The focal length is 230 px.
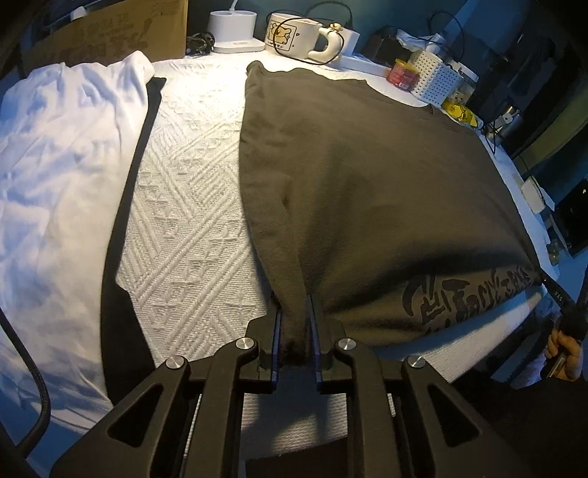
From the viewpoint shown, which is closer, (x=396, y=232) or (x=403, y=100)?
(x=396, y=232)

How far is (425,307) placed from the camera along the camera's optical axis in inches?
5.30

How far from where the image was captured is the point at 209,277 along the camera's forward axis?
122mm

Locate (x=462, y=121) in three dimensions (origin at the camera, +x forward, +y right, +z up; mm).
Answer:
(387, 429, 307)

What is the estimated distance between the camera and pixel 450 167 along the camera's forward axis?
0.787ft

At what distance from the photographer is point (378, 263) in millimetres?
138

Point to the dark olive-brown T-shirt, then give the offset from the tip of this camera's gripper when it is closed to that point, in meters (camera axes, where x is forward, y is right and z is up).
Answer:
(367, 176), offset (0.042, 0.062, 0.089)

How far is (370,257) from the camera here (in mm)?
139

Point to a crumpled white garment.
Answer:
(55,176)

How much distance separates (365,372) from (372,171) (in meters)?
0.161

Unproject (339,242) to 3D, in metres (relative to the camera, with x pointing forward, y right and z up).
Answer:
(0.140, 0.030, 0.000)

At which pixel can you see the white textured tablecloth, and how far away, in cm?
(183,228), 13.0 cm

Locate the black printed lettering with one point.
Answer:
(467, 294)

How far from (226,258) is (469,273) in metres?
0.211

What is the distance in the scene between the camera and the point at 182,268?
0.120m

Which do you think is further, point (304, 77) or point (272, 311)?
point (304, 77)

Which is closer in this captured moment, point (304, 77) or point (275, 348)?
point (275, 348)

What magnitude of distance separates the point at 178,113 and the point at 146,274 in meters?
0.159

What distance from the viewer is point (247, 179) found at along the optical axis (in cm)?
15.2

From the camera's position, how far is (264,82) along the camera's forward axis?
21.7 centimetres

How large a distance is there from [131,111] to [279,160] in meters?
0.152
